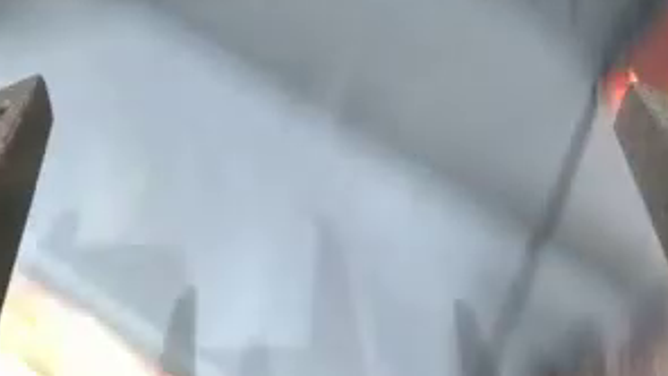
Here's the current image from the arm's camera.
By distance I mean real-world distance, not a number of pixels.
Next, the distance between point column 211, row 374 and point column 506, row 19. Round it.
27 cm
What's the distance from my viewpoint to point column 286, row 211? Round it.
33 cm
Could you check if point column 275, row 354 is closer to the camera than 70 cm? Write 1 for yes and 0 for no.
1
